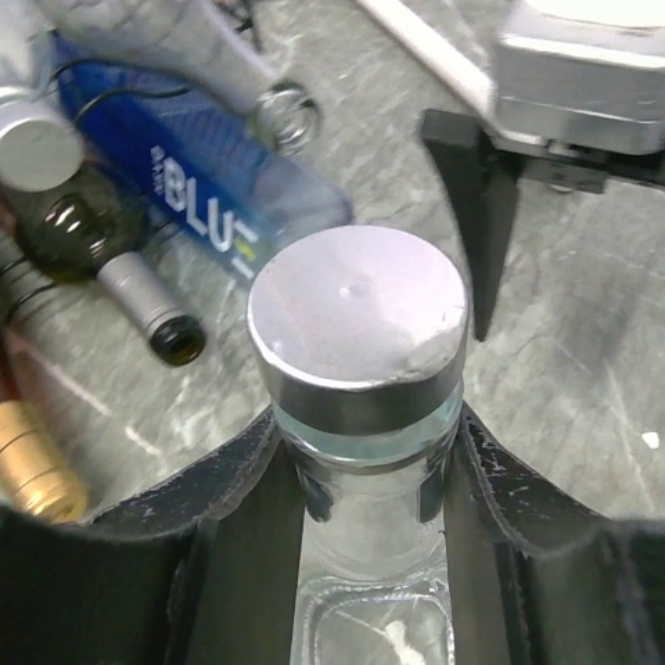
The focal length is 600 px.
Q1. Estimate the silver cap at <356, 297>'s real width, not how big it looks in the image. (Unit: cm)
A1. about 3.1 centimeters

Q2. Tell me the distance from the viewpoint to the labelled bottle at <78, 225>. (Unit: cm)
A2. about 33.5 centimeters

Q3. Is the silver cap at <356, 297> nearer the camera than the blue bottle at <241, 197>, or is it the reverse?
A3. the silver cap

